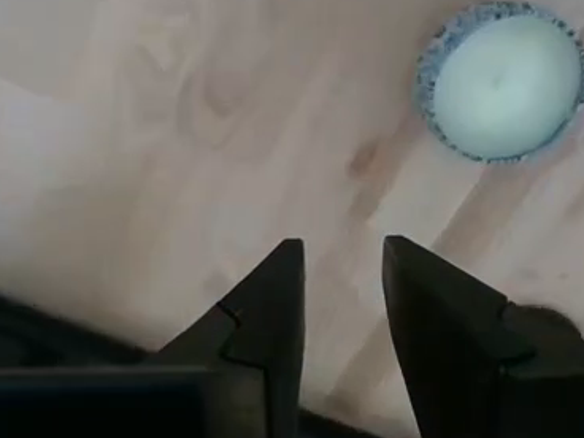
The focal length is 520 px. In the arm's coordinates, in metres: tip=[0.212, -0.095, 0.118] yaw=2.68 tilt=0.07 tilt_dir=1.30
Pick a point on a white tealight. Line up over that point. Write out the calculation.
White tealight: pixel (511, 72)
Spot straight below the gripper: (312, 94)
Gap right in the image ≈ 0.070 m
Gap up in the image ≈ 0.017 m
Image right, in the arm's axes = (cos(yaw), sin(yaw)) = (cos(2.68), sin(2.68)) = (-0.895, 0.445)
Image up, in the arm's axes = (-sin(yaw), cos(yaw)) = (-0.445, -0.895)
Move = gap right * image right + gap up * image up = 0.070 * (-0.895, 0.445) + 0.017 * (-0.445, -0.895) = (-0.070, 0.016) m
Target = tip + move = (0.212, -0.095) + (-0.070, 0.016) = (0.142, -0.079) m
Distance to move = sqrt((-0.070)^2 + 0.016^2) = 0.072 m
Already lined up (within 0.02 m)? 0.072 >= 0.02, so no
